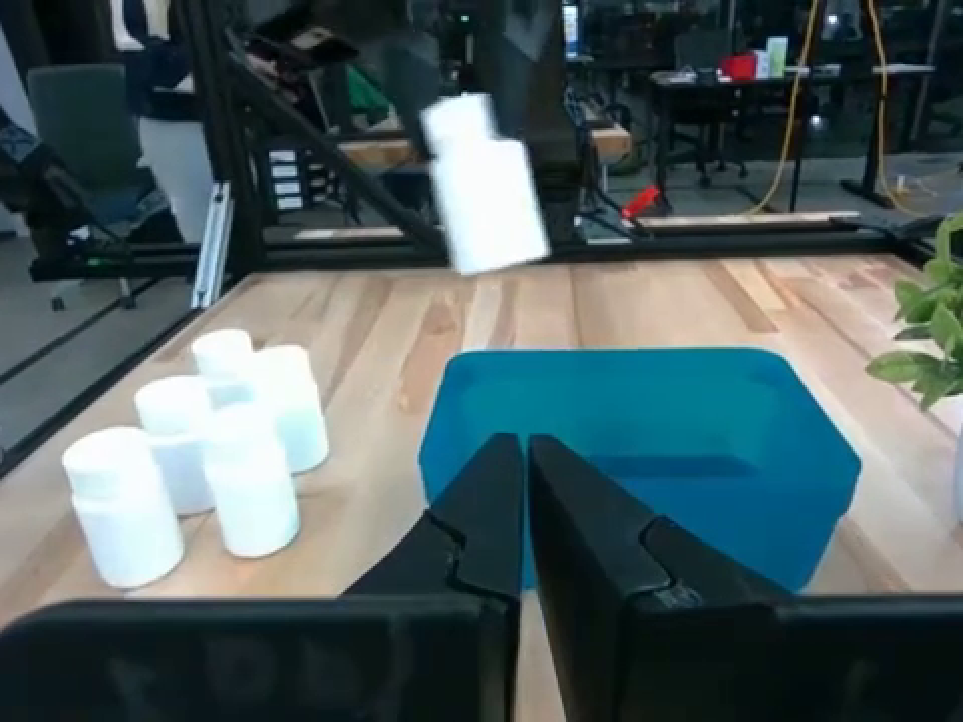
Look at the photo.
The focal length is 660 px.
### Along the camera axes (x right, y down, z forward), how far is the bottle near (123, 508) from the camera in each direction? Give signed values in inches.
(-6.5, 2.8, 12.1)

